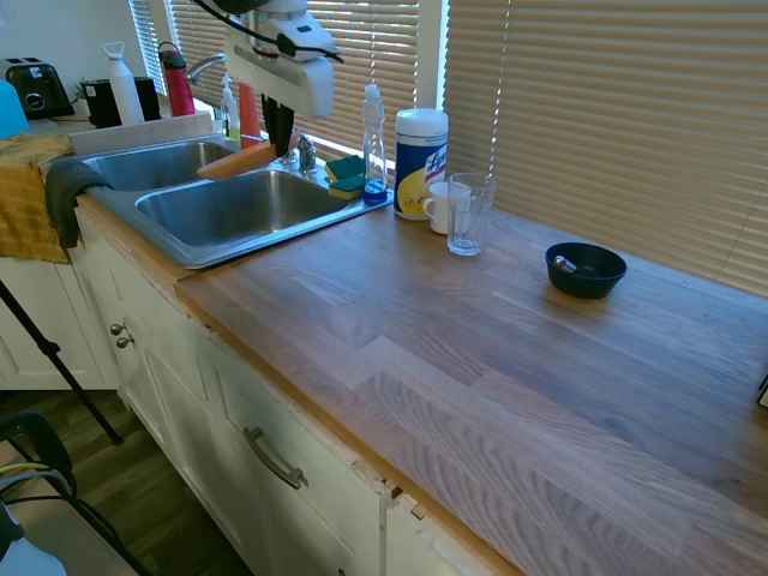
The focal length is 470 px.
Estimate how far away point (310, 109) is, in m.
0.64
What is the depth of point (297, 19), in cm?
59.2
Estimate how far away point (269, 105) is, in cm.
70.2
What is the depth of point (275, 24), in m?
0.58
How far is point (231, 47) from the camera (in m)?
0.69
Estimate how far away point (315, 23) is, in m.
0.61
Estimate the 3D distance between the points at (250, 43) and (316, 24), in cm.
10.8
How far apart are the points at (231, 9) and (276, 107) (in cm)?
17.9
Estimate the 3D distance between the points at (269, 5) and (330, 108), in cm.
13.8
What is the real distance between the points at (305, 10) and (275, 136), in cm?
18.9
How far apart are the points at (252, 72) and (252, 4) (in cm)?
16.1
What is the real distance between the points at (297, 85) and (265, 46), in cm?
5.9
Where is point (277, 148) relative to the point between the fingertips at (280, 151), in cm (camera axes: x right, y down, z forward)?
0.0, 0.0, -1.8
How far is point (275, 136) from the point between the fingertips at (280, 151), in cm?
3.3
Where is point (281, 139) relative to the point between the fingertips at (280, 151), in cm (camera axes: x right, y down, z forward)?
0.9, -0.9, -3.1
